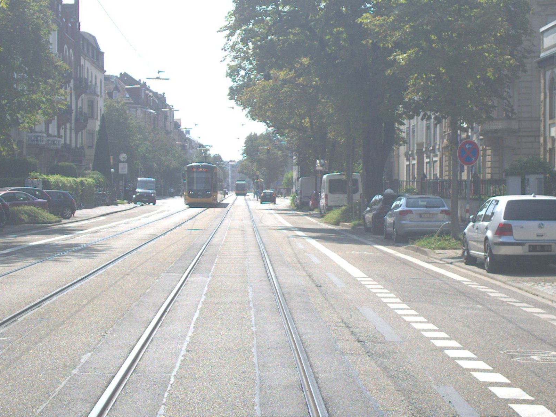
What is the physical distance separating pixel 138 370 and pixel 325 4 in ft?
122

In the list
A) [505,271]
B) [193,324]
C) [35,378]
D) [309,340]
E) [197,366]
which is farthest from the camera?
[505,271]

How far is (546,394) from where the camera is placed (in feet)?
30.2

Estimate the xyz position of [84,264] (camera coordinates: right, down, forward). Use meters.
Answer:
(-3.65, 1.05, 22.45)

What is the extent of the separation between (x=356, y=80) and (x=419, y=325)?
36.5 m

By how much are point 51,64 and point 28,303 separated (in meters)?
32.7

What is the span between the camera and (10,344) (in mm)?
11113

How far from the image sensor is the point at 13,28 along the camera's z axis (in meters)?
44.4

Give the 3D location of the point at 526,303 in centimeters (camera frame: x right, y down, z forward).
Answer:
(344, 130, 1654)

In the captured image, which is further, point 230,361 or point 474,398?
point 230,361

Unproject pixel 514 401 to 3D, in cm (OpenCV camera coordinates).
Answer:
(174, 141, 878)

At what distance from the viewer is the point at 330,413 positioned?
8001 millimetres

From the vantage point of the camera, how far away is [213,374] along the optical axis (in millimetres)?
9395

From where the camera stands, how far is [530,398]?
8.92m

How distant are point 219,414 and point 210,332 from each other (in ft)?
13.9

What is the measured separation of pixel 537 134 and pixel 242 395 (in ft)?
211

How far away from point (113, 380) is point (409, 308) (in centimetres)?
659

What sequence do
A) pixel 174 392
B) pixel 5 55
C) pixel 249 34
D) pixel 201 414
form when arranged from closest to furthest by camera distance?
pixel 201 414 < pixel 174 392 < pixel 5 55 < pixel 249 34

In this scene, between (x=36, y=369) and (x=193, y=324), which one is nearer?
(x=36, y=369)

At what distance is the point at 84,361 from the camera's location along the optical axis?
10.0 m

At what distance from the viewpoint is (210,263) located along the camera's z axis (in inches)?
916

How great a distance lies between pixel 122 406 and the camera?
8188 mm

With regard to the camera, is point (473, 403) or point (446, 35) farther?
point (446, 35)
